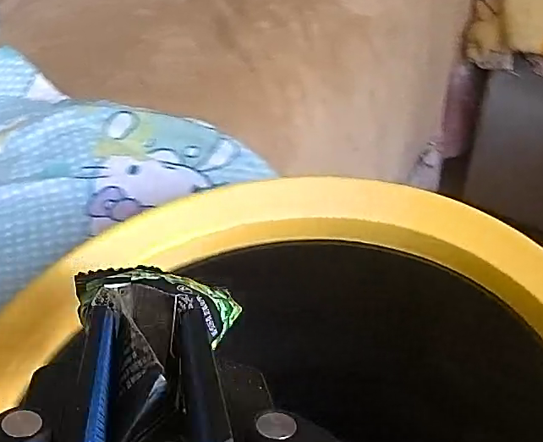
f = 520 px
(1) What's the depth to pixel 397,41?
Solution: approximately 0.469 m
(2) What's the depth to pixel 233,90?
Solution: approximately 0.352 m
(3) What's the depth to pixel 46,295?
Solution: approximately 0.186 m
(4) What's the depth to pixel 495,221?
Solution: approximately 0.204 m
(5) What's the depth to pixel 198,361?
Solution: approximately 0.099 m
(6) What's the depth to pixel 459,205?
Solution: approximately 0.210 m
